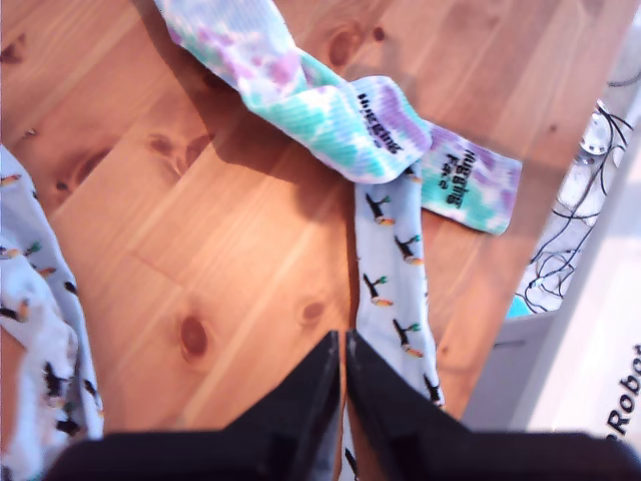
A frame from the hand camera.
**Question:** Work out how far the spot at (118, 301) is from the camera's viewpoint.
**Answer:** ~29.0 cm

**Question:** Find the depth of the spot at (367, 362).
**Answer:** ~10.8 cm

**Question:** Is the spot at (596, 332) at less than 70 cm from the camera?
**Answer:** Yep

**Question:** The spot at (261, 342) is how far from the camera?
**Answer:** ~31.2 cm

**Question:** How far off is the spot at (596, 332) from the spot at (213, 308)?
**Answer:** ~31.0 cm

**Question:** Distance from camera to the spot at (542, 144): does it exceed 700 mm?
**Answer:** Nope

